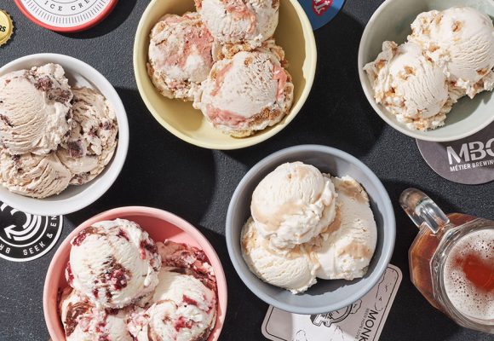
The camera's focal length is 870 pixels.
Question: What's the camera depth reading for the vanilla ice cream scoop near (348, 234)?
a. 368 millimetres b. 612 millimetres
Answer: b. 612 millimetres

Question: Quick one: depth of the glass beer mug near (452, 262)?
a. 926 millimetres b. 637 millimetres c. 1346 millimetres
Answer: b. 637 millimetres

Question: the depth at the bowl of ice cream near (309, 228)?
a. 594 millimetres b. 1058 millimetres
Answer: a. 594 millimetres

Question: depth of the gray bowl near (323, 288)
a. 1084 millimetres b. 640 millimetres c. 378 millimetres d. 1835 millimetres
Answer: b. 640 millimetres

